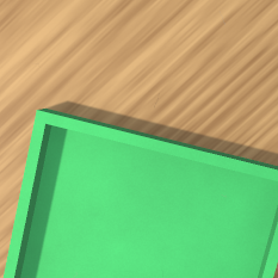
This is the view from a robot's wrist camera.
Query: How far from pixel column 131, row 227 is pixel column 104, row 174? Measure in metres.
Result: 0.028 metres
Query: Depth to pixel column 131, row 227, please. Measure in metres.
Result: 0.284 metres
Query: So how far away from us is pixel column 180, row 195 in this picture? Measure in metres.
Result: 0.280 metres
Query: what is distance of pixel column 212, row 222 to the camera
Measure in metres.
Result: 0.280 metres
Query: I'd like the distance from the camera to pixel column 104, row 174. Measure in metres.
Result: 0.283 metres
